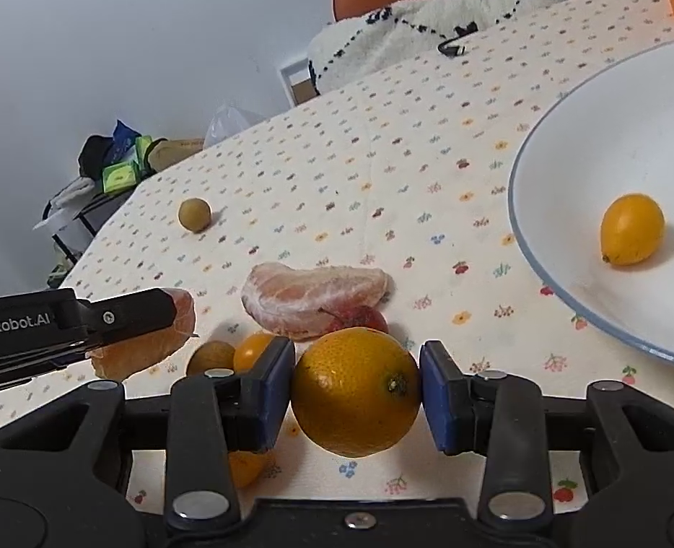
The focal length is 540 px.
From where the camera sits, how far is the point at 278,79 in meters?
1.748

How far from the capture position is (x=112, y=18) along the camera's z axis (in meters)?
1.640

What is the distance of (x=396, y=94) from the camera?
44.1cm

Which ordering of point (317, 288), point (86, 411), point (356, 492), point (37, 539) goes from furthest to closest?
point (317, 288), point (356, 492), point (86, 411), point (37, 539)

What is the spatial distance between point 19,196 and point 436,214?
8.033ft

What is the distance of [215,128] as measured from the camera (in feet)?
5.374

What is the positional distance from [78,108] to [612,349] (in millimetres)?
2139

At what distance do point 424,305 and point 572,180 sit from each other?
3.25 inches

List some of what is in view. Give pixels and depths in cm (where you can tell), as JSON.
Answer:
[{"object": "table", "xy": [418, 149], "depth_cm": 34.2}, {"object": "yellow-orange kumquat-like fruit", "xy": [632, 229], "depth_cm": 17.0}, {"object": "small red fruit", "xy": [364, 318]}, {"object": "whole orange", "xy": [356, 390], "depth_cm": 12.2}]

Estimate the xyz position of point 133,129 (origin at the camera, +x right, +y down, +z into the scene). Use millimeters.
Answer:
(-781, -535, 1904)

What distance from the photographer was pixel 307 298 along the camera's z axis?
24.2 centimetres

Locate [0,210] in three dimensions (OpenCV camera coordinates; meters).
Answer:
(-1.633, -0.266, 2.233)

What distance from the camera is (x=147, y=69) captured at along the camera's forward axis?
69.23 inches

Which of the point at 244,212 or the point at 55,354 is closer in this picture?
the point at 55,354

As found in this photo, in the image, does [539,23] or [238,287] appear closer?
[238,287]

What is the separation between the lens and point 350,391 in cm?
12.2

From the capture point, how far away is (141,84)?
179.6 centimetres

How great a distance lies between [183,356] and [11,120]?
86.51 inches
